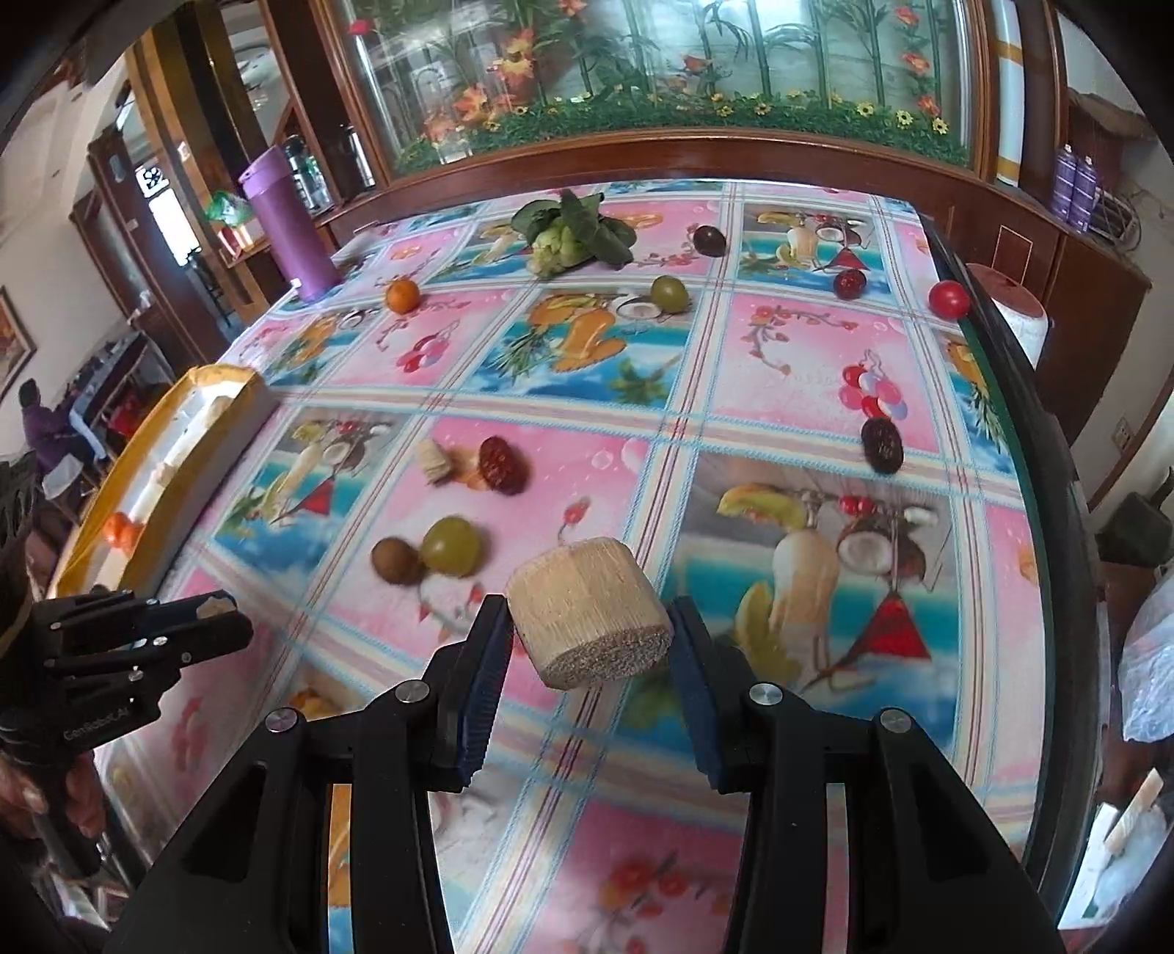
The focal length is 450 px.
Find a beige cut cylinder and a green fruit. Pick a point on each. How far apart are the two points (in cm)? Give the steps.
Beige cut cylinder: pixel (588, 614), depth ≈ 10.1 cm
Green fruit: pixel (450, 548), depth ≈ 17.0 cm
Gap in the image plane ≈ 5.4 cm
Depth gap = 17.0 - 10.1 = 6.9 cm
Straight-line distance = √(gap in the image plane² + depth gap²) = √(5.4² + 6.9²) = 8.8 cm
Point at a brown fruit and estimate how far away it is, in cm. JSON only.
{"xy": [503, 468], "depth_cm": 19.6}
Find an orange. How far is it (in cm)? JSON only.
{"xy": [401, 296], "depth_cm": 34.0}
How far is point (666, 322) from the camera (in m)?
0.27
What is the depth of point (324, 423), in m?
0.28
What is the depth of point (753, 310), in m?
0.26
